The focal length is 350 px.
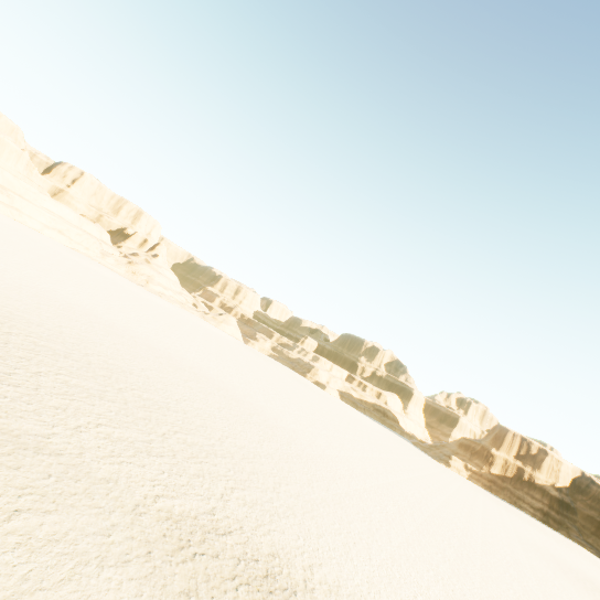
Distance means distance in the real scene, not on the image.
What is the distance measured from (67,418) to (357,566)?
1125 cm

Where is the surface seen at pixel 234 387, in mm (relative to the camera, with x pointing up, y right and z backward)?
(-8037, -6023, -31689)

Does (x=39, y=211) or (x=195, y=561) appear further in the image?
(x=39, y=211)

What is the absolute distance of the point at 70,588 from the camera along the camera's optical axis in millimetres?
5917

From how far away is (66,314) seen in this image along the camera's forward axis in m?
23.1

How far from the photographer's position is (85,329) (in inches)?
880

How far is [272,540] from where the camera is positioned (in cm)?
1105

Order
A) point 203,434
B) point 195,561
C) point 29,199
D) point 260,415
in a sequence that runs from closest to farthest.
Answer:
point 195,561
point 203,434
point 260,415
point 29,199

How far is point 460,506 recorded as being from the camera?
3899 cm

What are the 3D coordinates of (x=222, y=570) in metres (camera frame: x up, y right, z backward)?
(-6.64, -1.92, -8.48)

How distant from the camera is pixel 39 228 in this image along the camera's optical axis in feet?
242

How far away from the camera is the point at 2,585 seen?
535cm

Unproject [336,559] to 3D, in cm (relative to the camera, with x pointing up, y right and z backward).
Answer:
(-907, 126, -1223)

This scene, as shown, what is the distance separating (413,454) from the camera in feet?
219

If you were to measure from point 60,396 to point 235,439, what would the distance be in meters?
8.91

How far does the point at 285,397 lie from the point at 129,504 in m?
36.1

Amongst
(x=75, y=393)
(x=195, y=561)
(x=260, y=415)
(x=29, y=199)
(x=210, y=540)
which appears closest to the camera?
(x=195, y=561)

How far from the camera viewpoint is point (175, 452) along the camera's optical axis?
513 inches

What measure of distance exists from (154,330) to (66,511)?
31.9 meters

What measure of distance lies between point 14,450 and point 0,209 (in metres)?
77.9

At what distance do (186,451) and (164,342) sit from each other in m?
22.1

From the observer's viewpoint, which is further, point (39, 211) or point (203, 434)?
point (39, 211)

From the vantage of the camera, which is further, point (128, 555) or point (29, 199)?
point (29, 199)
